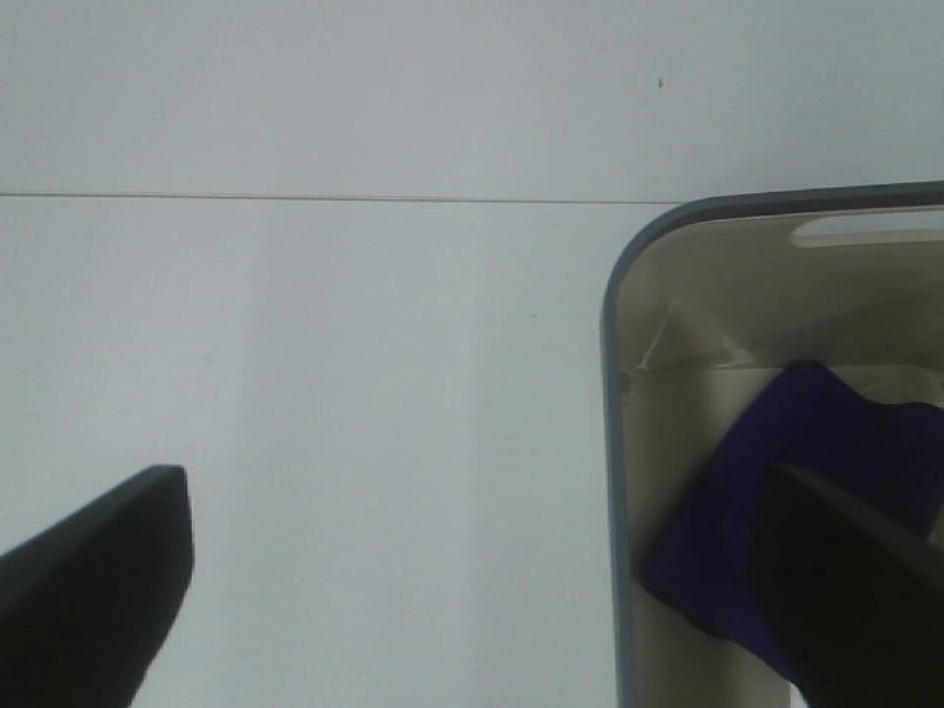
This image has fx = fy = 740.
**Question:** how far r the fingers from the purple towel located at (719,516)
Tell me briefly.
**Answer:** The purple towel located at (719,516) is 347 mm away.

